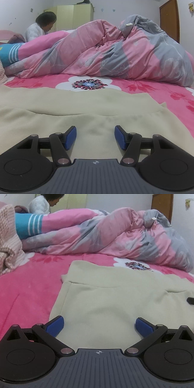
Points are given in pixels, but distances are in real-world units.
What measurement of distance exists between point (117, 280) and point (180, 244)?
0.725 meters

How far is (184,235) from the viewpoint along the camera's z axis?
4.154 feet

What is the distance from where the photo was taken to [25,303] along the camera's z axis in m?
0.166

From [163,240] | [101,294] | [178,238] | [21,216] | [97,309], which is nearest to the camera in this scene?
[97,309]

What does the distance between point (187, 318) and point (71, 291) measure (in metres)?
0.233

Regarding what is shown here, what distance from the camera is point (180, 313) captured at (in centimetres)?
18.0

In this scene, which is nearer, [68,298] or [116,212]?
[68,298]

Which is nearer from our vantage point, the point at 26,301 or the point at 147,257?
the point at 26,301

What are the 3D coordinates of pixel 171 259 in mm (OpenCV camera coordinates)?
(477, -205, 581)

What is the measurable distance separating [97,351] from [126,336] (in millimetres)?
74

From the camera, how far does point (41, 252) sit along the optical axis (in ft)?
1.617

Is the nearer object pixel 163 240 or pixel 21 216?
pixel 21 216

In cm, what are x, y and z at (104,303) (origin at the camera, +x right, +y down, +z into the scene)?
(1.2, 1.9, 17.0)

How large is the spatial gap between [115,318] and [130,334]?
3.1cm

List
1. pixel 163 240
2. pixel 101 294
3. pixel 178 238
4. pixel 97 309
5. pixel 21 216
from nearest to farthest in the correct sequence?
pixel 97 309
pixel 101 294
pixel 21 216
pixel 163 240
pixel 178 238

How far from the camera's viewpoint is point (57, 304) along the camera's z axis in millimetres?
159

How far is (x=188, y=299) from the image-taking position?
0.217m

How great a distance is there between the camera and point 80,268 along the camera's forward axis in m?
0.261

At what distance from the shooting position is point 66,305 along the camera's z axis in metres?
0.162

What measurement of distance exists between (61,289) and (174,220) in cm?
233.5

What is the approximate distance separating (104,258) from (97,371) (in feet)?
1.676

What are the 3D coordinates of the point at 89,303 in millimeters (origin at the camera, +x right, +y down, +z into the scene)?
(-11, 18, 169)

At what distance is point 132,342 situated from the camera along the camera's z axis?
0.379ft
